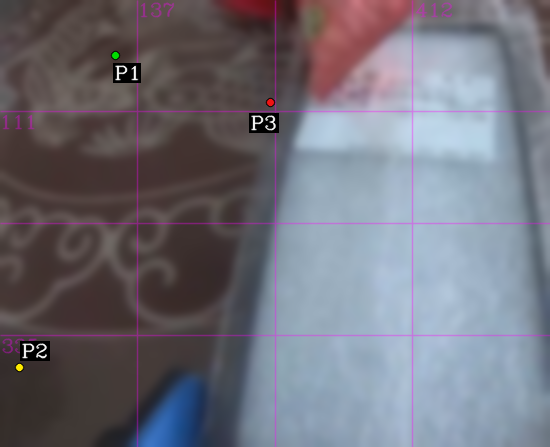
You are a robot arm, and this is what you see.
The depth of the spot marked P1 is 0.237 m.
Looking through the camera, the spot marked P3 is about 0.185 m away.
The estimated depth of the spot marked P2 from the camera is 0.145 m.
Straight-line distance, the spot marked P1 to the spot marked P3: 0.104 m.
